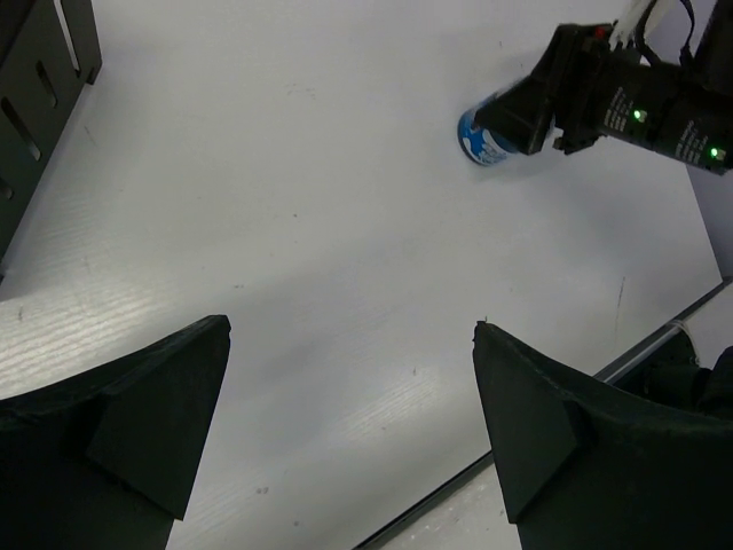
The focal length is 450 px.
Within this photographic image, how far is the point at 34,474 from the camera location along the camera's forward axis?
0.211 feet

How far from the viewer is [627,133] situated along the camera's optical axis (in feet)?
1.129

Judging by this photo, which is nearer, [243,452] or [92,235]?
[92,235]

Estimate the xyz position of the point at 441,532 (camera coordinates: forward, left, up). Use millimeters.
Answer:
(409, -69, -232)

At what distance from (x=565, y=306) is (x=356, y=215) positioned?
27.4 cm

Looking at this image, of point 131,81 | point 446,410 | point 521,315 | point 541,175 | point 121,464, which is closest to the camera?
point 121,464

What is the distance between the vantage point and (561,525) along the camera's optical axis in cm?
8.2

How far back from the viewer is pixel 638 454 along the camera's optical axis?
5.8cm

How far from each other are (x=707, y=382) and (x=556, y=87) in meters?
0.371

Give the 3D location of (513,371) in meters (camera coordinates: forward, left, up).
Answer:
(0.108, -0.035, -0.022)

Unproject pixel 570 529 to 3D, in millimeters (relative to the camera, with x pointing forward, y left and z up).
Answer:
(79, -36, -45)

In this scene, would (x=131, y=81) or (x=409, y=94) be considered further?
(x=409, y=94)

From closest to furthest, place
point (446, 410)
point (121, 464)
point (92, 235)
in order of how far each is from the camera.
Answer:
1. point (121, 464)
2. point (92, 235)
3. point (446, 410)

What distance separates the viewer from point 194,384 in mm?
122

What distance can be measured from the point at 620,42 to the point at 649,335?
390 mm

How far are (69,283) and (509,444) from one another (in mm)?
313

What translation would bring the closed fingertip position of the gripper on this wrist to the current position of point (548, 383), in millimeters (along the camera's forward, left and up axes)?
(-59, -43, -4)

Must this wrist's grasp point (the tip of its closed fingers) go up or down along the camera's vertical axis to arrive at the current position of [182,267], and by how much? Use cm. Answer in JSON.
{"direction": "up", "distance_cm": 2.5}

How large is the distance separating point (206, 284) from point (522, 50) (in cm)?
45.4

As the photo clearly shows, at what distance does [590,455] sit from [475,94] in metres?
0.486

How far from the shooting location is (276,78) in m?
0.391

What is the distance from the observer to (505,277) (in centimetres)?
47.9

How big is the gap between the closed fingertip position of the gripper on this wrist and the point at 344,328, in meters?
0.245

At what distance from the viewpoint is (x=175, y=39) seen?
357 millimetres

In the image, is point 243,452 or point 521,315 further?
point 521,315

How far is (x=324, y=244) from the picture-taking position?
0.393 meters

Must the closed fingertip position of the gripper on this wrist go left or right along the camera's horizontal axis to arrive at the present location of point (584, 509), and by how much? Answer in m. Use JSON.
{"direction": "right", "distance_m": 0.042}
